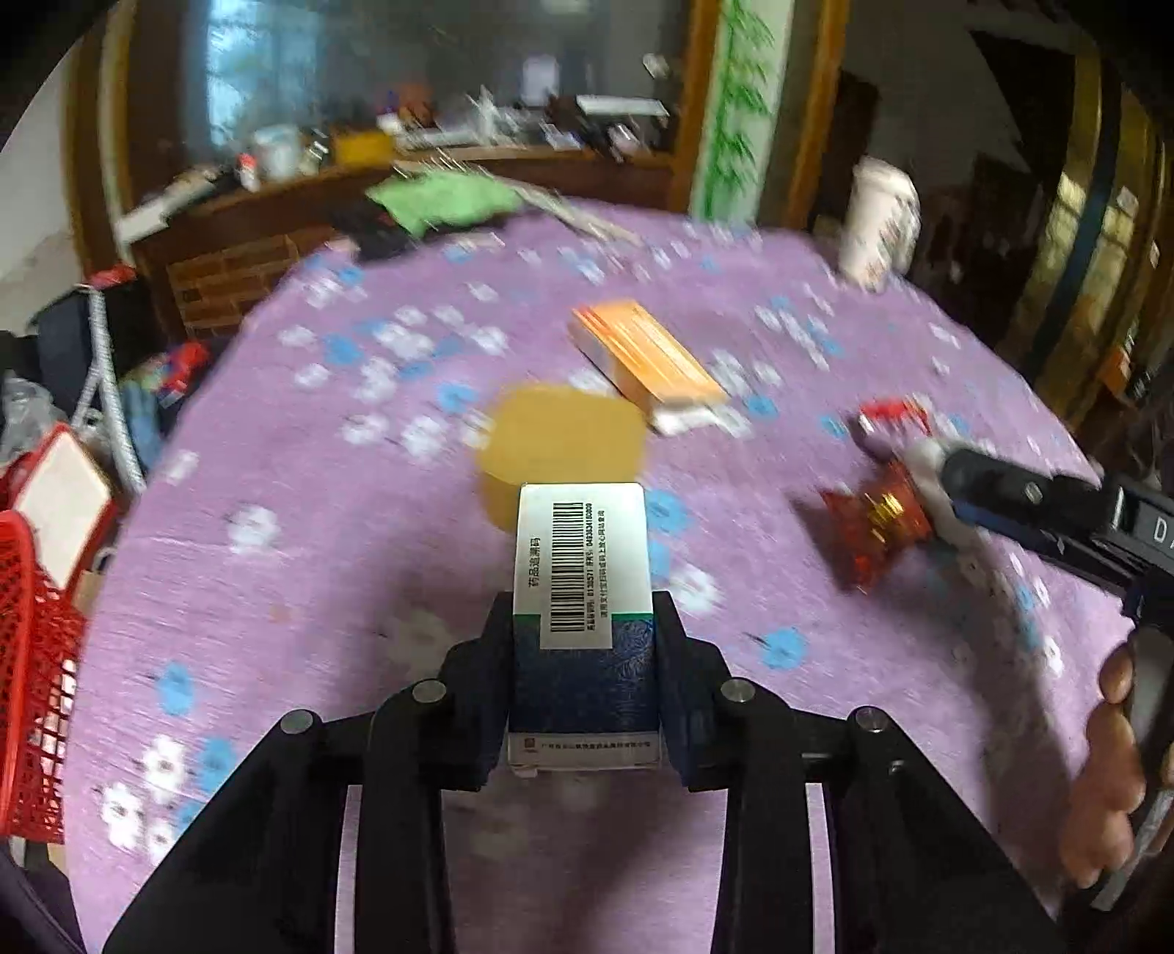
Estimate the box @ (585, 664)'s real width, not how big it looks in the image. Answer in cm.
It's about 3.3 centimeters across.
How far is the box @ (585, 664) from where the picture was taken? Answer in cm.
It's 9.9 centimeters away.
